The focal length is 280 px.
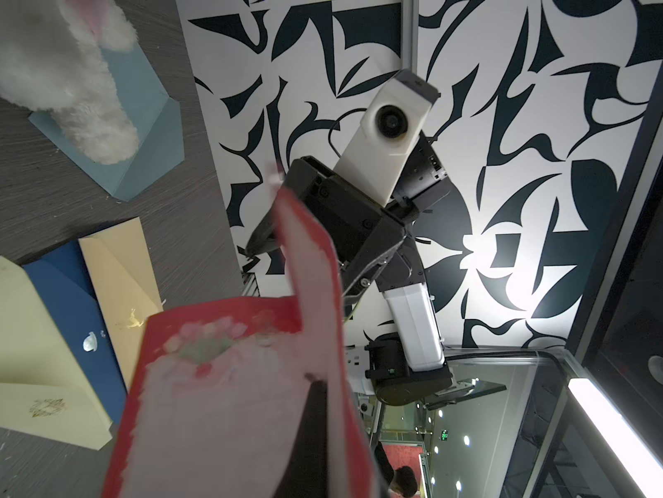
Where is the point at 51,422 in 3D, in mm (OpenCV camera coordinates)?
(-281, 162, 277)

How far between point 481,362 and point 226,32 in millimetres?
1057

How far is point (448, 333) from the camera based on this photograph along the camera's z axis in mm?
857

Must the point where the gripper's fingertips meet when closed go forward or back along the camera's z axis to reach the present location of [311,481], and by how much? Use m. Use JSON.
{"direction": "back", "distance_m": 0.038}

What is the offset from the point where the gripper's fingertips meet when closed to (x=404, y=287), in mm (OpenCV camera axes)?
(90, -4, 246)

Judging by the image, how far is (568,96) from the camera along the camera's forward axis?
57.9 cm

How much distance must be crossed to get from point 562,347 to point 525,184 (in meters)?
0.507

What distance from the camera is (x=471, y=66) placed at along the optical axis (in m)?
0.569

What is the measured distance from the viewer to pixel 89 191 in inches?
13.01

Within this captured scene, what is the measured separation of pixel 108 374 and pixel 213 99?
0.551 metres

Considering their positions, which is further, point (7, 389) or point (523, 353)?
point (523, 353)

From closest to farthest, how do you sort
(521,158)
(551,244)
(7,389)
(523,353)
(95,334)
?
(7,389) → (95,334) → (521,158) → (551,244) → (523,353)

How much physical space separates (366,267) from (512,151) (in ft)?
2.083

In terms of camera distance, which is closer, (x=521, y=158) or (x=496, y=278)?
(x=521, y=158)

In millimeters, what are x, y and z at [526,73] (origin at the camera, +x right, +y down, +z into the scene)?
(398, -337, 567)

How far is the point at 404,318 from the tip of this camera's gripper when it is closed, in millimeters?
303

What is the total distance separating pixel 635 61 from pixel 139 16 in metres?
0.906

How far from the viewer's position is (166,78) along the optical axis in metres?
0.473

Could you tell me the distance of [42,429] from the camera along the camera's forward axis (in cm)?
27.5

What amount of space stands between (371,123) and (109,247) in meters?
0.358

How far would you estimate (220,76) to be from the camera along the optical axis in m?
0.608

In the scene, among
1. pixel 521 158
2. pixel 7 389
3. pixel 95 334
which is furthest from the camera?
pixel 521 158

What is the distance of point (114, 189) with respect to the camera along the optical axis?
0.363 metres

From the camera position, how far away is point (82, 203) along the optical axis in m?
0.323

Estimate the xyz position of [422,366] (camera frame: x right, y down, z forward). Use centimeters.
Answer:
(13.6, 16.5, 42.8)

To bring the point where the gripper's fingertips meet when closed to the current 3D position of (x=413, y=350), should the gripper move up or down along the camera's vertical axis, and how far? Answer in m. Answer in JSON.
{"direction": "down", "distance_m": 0.092}

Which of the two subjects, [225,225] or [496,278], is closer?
[225,225]
